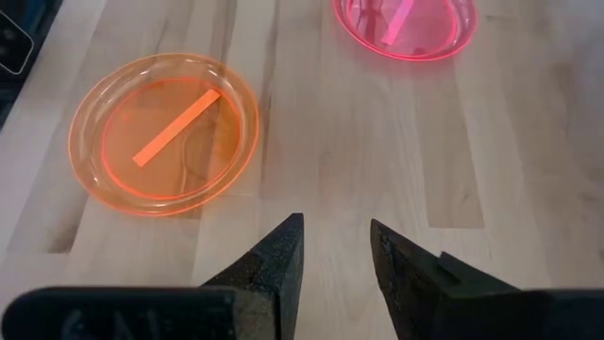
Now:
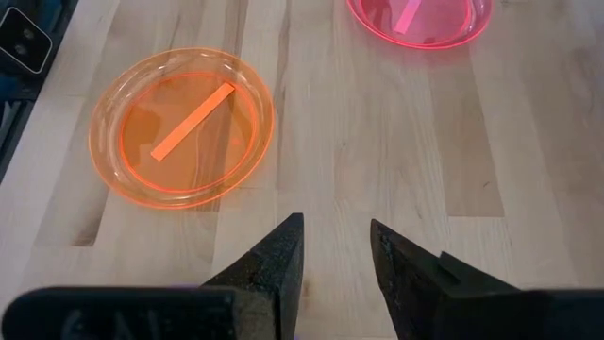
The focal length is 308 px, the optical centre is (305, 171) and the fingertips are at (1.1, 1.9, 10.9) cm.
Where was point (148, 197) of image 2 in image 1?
[128, 204]
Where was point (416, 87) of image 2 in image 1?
[402, 98]
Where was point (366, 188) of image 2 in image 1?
[350, 197]
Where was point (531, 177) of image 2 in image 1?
[511, 190]
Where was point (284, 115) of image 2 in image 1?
[269, 123]
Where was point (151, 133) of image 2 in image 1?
[133, 138]
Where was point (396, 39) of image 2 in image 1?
[384, 50]
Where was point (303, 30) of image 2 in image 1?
[291, 38]
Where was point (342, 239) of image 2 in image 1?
[324, 248]
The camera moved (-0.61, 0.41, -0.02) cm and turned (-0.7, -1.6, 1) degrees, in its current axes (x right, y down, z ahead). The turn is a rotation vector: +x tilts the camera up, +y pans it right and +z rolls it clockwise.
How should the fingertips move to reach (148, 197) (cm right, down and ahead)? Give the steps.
In image 1: (128, 204)
Lens distortion: small
With the camera's turn undone = (128, 204) rotated by (0.7, 1.6, -1) degrees = (140, 203)
Disparity in x = 140 - 148 = -8 px, too small to triangulate
Depth by eye: about 24.8 cm
Right of the camera = (x - centre x) * depth / focal length = (148 - 305) * 24.8 / 308 = -12.6 cm
Down from the camera = (y - centre y) * depth / focal length = (197 - 171) * 24.8 / 308 = 2.1 cm
From the fingertips = (right, down, depth) - fingertips = (-12.6, 2.1, 24.8) - (1.1, 1.9, 10.9) = (-13.7, 0.2, 13.9) cm
Between the fingers? no
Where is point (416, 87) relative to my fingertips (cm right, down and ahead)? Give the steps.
In image 1: (402, 98)
Lens distortion: small
With the camera's turn undone = (402, 98) rotated by (0.7, 1.6, -1) degrees = (411, 92)
Disparity in x = 411 - 416 = -5 px, too small to triangulate
Depth by eye: about 29.4 cm
Right of the camera = (x - centre x) * depth / focal length = (416 - 305) * 29.4 / 308 = 10.6 cm
Down from the camera = (y - centre y) * depth / focal length = (87 - 171) * 29.4 / 308 = -8.0 cm
From the fingertips = (right, down, depth) - fingertips = (10.6, -8.0, 29.4) - (1.1, 1.9, 10.9) = (9.5, -9.9, 18.5) cm
Between the fingers? no
